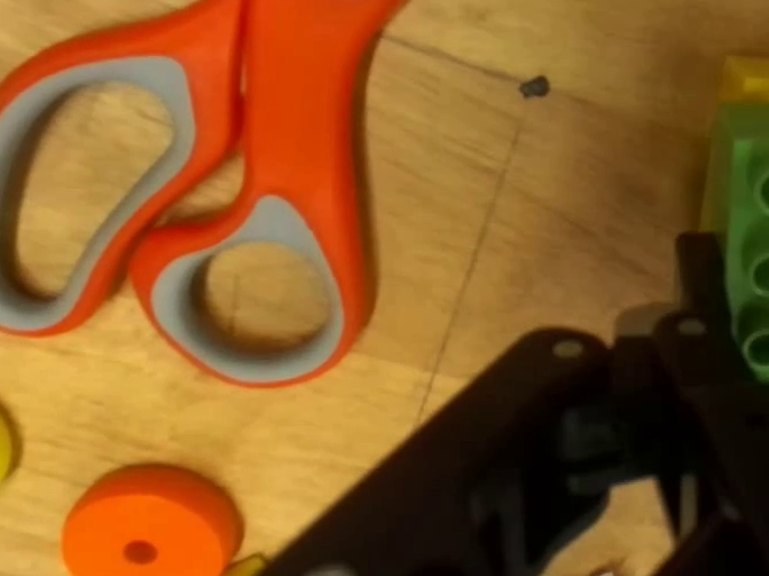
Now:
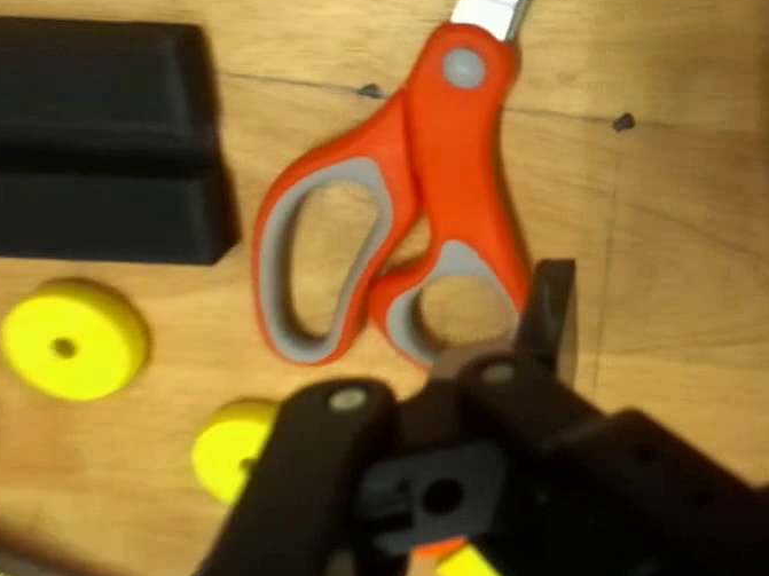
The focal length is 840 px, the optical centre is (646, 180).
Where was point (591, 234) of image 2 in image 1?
[461, 220]
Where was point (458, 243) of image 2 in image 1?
[280, 201]
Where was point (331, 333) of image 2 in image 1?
[64, 294]
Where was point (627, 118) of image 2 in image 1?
[540, 82]
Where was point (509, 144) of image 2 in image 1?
[378, 84]
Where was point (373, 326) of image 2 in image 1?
[129, 294]
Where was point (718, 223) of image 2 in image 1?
[621, 235]
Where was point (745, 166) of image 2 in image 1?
[670, 172]
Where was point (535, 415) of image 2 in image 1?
on the gripper
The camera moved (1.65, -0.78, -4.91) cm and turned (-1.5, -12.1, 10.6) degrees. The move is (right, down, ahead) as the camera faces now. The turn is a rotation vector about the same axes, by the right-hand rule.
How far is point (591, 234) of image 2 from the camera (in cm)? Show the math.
Match in image 1: (461, 220)
Lens distortion: small
With the camera's turn undone = (461, 220) rotated by (1.5, 12.1, -10.6) degrees = (649, 214)
Disparity in x = 649 − 591 = 58 px
Pixels from centre = 649 − 646 = 3 px
Depth = (focal length × move right − pixels from centre × move ahead) / disparity = (840 × 1.65 − 3 × (-4.91)) / 58 = (1386 − (-14.73)) / 58 = 1400.73 / 58 = 24.2 cm
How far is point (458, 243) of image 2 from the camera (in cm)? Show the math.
Match in image 1: (280, 201)
Lens distortion: small
With the camera's turn undone = (280, 201) rotated by (1.5, 12.1, -10.6) degrees = (483, 225)
Disparity in x = 483 − 458 = 25 px
Pixels from centre = 483 − 646 = -163 px
Depth = (focal length × move right − pixels from centre × move ahead) / disparity = (840 × 1.65 − (-163) × (-4.91)) / 25 = (1386 − 800.33) / 25 = 585.67 / 25 = 23.4 cm
